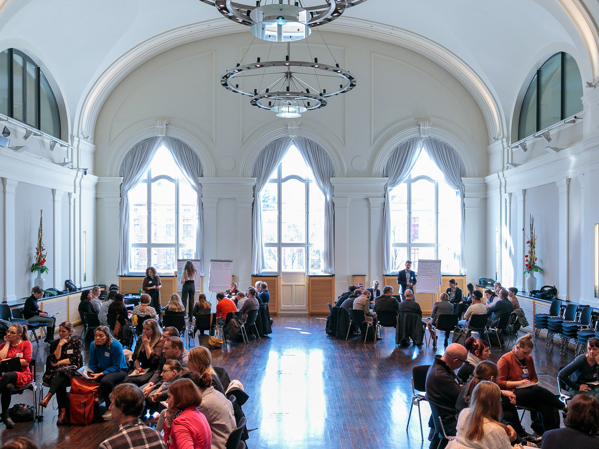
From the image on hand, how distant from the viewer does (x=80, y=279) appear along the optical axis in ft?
47.5

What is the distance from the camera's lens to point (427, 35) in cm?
1470

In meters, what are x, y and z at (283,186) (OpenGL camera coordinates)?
(-0.46, 1.07, -15.85)

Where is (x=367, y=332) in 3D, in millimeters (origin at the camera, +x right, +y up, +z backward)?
(1417, -2269, -11634)

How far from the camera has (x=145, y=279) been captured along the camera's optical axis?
40.8 feet

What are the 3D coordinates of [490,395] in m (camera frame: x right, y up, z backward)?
(1.25, -1.12, -3.62)

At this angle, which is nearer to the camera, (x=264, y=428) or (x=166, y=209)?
(x=264, y=428)

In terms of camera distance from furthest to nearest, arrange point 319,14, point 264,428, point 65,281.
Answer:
point 65,281
point 319,14
point 264,428

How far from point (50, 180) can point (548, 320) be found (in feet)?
36.2

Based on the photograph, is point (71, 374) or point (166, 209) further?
point (166, 209)

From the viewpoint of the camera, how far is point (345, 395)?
7458 millimetres

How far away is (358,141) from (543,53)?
5.09 meters

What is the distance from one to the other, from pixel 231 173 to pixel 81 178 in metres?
3.92

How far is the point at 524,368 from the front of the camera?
18.3 feet

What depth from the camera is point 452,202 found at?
52.1 ft

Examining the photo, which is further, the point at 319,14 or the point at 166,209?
the point at 166,209

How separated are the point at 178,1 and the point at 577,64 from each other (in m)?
8.81

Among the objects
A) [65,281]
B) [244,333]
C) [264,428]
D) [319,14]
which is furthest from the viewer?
[65,281]

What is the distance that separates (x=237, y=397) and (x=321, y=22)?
4.88 meters

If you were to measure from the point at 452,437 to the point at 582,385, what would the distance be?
175 centimetres

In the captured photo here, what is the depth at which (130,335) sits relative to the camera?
25.7ft

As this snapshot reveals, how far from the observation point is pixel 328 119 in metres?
15.5

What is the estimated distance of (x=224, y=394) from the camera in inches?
191
